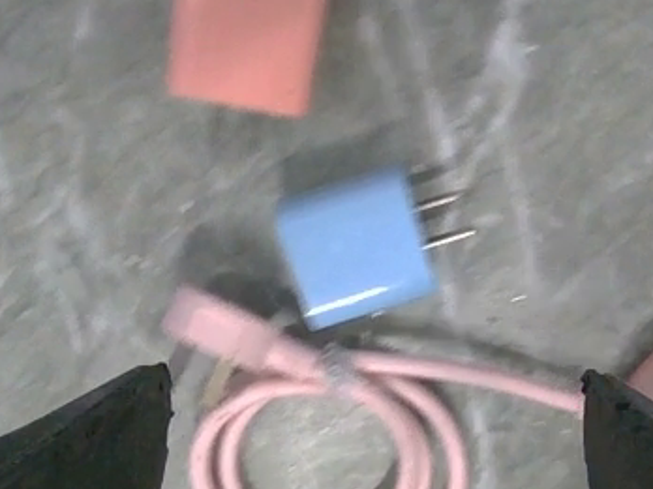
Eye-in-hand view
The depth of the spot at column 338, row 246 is 24.9cm.
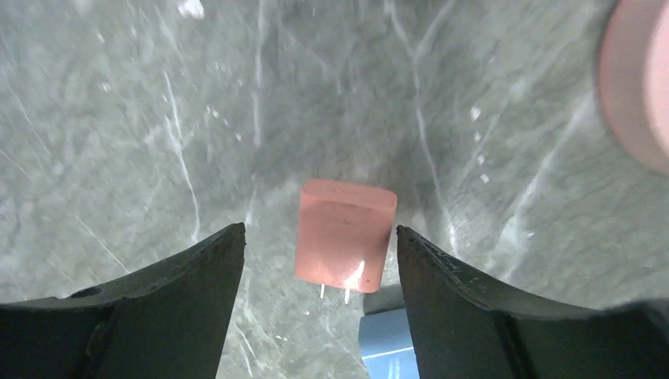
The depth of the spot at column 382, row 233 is 14.3cm.
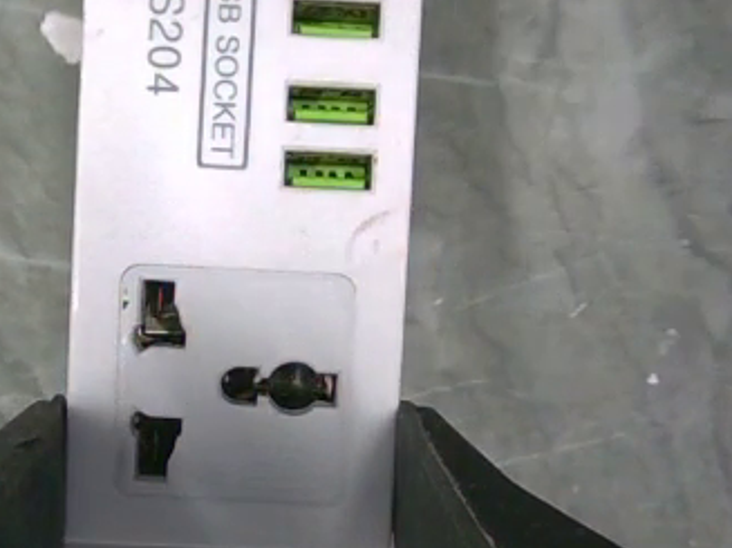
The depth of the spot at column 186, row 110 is 14.0cm.
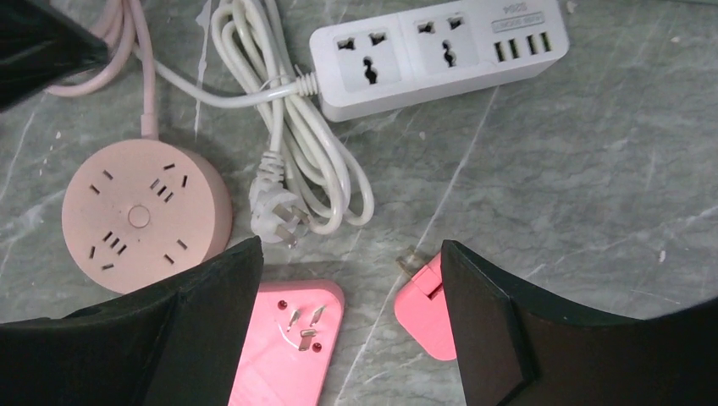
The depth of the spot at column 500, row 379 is 8.5cm.
